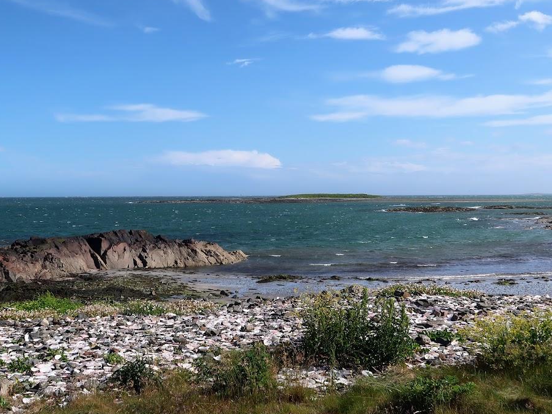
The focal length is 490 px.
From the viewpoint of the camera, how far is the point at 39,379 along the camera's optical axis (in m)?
9.13

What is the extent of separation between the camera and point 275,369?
31.3 ft

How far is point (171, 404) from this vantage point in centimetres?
780

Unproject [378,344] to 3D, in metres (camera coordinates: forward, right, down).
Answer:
(10.54, 2.12, 2.89)

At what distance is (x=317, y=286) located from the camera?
28.1 meters

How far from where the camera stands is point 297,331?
1352 cm

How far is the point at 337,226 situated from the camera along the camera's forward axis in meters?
76.1

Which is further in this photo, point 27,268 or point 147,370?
point 27,268

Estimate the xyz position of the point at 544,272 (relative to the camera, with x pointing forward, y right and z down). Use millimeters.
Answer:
(33620, 17314, 4238)

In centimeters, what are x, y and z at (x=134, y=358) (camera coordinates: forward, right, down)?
(1053, -312, 333)

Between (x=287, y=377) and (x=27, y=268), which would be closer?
(x=287, y=377)

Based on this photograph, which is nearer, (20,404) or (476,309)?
(20,404)

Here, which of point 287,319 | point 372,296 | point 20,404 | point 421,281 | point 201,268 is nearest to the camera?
point 20,404

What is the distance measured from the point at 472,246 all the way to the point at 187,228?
128ft

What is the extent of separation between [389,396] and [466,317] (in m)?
8.42

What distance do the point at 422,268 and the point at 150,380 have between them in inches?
1168

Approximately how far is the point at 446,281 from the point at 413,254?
13.7 metres

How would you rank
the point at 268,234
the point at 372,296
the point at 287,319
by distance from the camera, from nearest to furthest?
the point at 287,319 < the point at 372,296 < the point at 268,234

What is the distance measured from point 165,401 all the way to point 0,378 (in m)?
3.29

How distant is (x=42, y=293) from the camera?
24.9 metres

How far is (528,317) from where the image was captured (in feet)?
45.7

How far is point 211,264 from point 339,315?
2761cm

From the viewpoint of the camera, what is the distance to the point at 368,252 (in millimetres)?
44801
